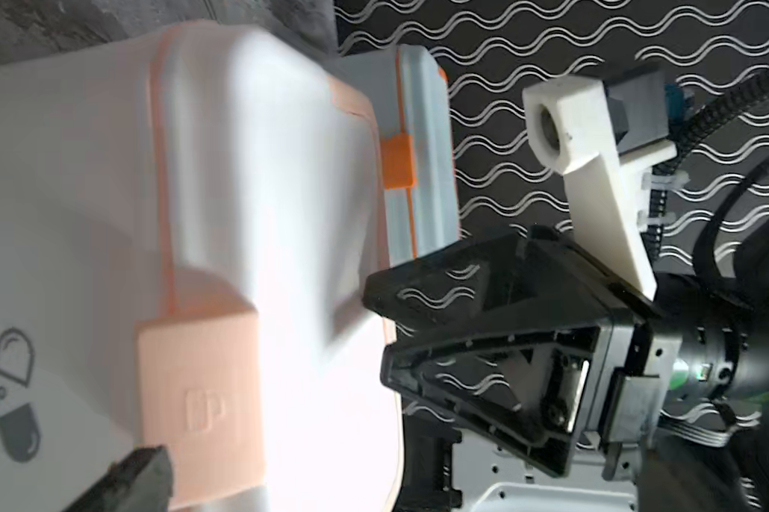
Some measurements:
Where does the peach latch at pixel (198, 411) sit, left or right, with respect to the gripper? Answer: Pretty sure it's left.
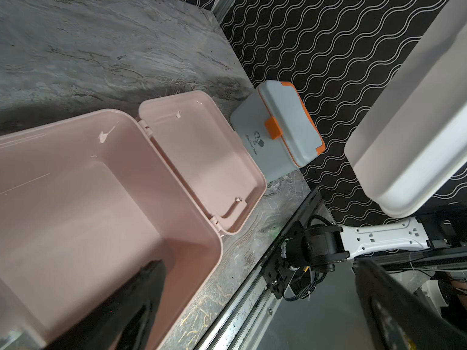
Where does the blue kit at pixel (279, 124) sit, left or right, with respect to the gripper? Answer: Pretty sure it's right.
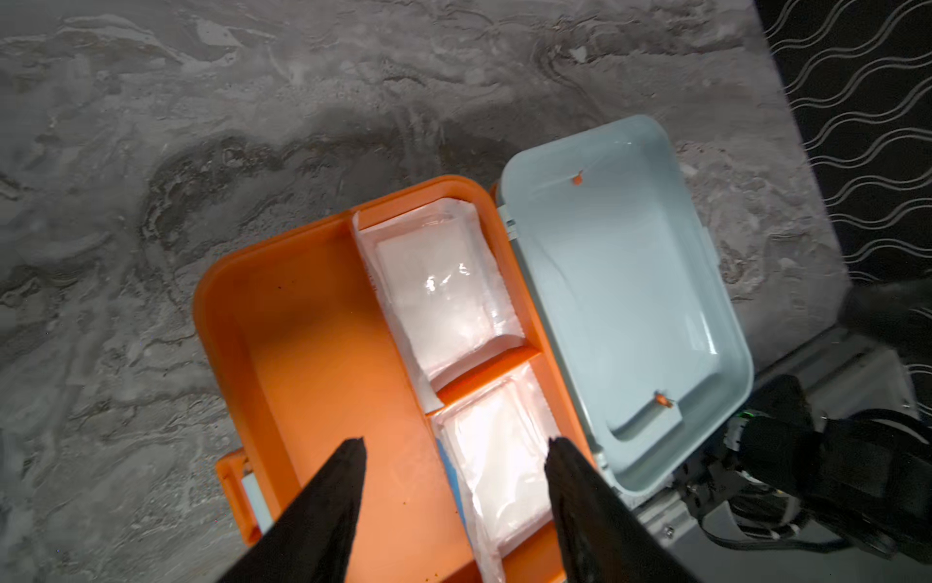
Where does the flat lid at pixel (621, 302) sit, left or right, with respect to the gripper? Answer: Pretty sure it's right.
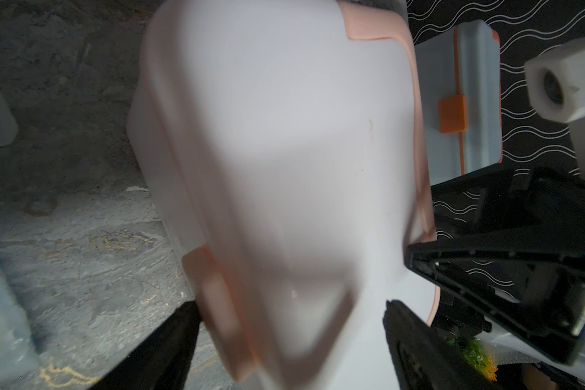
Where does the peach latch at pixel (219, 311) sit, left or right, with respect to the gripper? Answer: Pretty sure it's left.
